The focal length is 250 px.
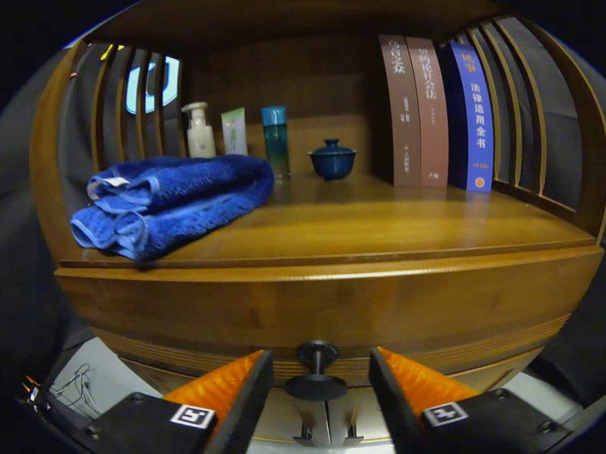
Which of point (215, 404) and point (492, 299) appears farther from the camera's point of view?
point (492, 299)

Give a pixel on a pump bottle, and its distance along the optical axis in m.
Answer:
(200, 131), 0.355 m

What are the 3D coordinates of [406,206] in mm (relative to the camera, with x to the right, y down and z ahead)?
(94, -23, 212)

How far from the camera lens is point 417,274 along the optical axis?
0.11m

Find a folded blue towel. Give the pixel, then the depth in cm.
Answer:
(172, 202), 17.2 cm

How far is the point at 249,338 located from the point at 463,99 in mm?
366

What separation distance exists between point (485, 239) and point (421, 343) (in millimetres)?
90

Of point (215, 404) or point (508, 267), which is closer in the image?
point (215, 404)

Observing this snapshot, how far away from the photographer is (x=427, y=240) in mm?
138

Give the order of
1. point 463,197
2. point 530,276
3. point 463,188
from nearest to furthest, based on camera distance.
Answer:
point 530,276, point 463,197, point 463,188

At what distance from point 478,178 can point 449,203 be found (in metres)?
0.10

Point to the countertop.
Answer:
(375, 221)

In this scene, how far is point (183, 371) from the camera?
164 mm

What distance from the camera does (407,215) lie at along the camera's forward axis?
0.19 metres

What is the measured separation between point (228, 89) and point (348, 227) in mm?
439

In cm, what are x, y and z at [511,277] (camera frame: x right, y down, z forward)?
(12.5, 3.0, 10.6)

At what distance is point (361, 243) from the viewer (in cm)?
14.3

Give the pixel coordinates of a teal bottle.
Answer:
(276, 140)

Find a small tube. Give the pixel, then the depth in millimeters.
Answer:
(234,131), 354 millimeters

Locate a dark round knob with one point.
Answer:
(316,370)

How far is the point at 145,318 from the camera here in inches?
5.64

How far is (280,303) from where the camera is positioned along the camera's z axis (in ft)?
0.41

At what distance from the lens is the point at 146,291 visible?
0.13 meters
